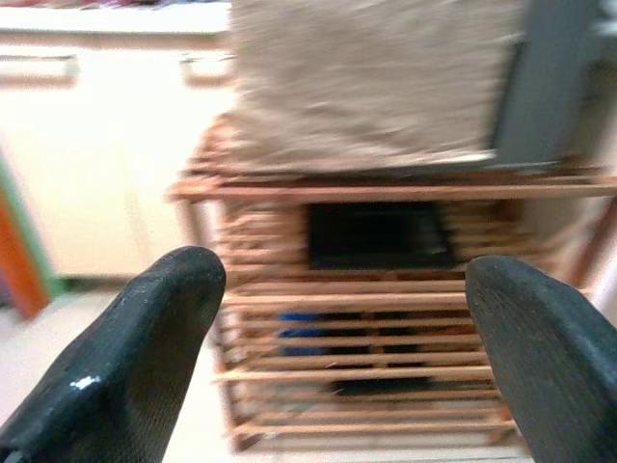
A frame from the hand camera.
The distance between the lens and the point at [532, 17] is 401 mm.
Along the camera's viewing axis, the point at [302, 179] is 492 mm out.
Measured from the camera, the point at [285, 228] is 805 mm away.
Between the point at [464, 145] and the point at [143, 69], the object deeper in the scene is the point at [143, 69].
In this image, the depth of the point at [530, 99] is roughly 447 mm.
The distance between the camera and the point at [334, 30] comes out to 397 mm.
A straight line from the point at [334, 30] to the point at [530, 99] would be 240 mm long.
